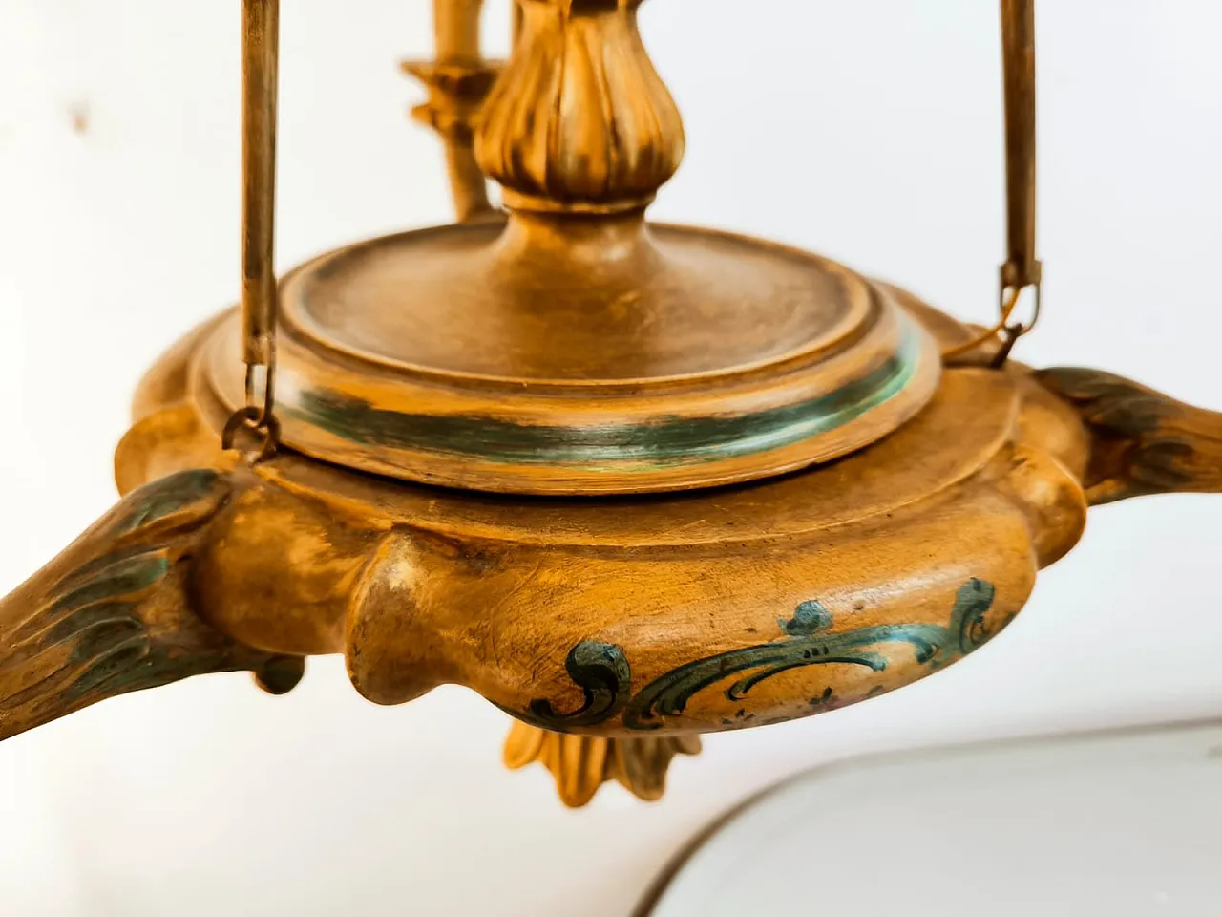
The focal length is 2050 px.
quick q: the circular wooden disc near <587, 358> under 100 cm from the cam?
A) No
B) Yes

B

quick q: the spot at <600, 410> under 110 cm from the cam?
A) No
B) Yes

B

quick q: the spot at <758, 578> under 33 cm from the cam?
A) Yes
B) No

B

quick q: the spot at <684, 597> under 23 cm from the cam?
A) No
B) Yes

A

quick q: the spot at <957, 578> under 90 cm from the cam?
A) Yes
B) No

A

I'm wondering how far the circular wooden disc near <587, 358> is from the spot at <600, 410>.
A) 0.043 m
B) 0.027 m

B

